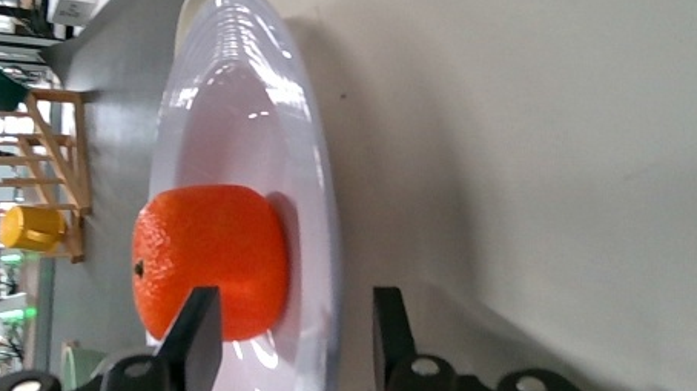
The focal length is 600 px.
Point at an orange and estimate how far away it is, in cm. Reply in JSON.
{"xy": [201, 235], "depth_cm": 22.4}
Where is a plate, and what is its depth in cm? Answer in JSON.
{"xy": [240, 120], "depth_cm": 28.2}
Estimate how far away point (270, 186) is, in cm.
25.4
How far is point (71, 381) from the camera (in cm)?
49.3
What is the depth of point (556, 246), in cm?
13.6
